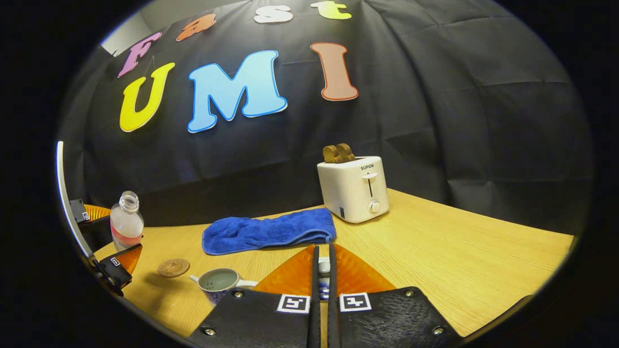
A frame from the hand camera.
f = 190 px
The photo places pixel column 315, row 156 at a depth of 643mm.
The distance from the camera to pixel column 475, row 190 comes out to 400mm.
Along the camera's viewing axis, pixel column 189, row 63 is 511mm out.
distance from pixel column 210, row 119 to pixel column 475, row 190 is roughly 953mm
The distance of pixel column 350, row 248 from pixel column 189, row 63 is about 950mm.
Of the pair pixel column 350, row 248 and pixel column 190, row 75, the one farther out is pixel column 190, row 75.
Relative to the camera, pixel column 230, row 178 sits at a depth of 590mm.
